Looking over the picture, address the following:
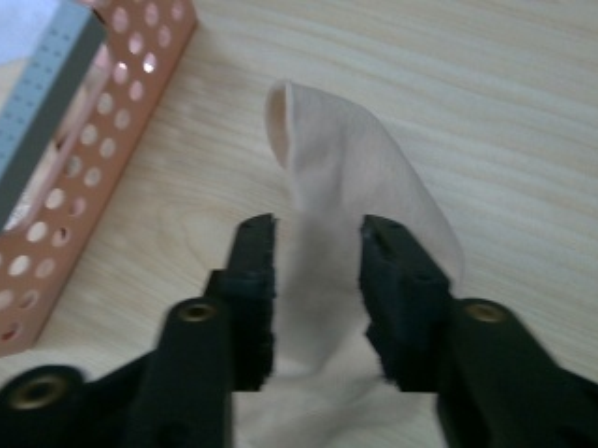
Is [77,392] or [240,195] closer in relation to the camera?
[77,392]

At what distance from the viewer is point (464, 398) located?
0.188 ft

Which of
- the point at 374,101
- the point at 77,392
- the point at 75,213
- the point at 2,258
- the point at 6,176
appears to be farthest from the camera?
the point at 374,101

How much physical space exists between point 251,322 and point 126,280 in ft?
0.452

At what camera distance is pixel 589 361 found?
0.565 ft

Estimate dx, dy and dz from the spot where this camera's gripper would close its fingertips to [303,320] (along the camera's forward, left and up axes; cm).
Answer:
(6.4, 0.3, -3.5)

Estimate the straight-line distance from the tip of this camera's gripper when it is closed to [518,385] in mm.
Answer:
64

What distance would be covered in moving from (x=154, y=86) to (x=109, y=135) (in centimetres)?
3.6

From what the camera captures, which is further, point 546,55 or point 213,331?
point 546,55

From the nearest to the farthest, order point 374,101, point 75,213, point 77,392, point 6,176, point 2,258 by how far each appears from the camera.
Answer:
point 77,392 → point 6,176 → point 2,258 → point 75,213 → point 374,101

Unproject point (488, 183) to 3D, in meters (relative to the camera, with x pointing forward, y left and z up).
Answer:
(0.189, -0.087, 0.018)

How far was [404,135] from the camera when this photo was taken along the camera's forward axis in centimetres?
19.6

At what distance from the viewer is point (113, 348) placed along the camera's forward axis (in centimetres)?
18.8

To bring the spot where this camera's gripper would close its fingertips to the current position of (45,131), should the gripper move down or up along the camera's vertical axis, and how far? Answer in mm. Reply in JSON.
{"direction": "up", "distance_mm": 36}

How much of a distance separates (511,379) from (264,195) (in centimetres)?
15.0

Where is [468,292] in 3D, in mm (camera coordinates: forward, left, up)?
(181, -74, -30)

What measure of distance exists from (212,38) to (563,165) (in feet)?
0.600

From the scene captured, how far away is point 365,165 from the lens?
0.174 meters

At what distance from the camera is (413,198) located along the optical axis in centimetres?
17.4

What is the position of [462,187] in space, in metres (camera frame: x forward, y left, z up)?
(0.189, -0.075, 0.017)

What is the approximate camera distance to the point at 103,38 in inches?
5.27

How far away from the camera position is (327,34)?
20.9cm

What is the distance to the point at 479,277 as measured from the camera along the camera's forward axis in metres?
0.182

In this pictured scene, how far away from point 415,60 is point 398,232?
0.140m

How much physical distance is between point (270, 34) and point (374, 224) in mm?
154

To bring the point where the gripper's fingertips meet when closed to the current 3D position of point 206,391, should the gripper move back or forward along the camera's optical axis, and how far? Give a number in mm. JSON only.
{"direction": "back", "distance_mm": 60}

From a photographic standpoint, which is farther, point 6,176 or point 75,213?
point 75,213
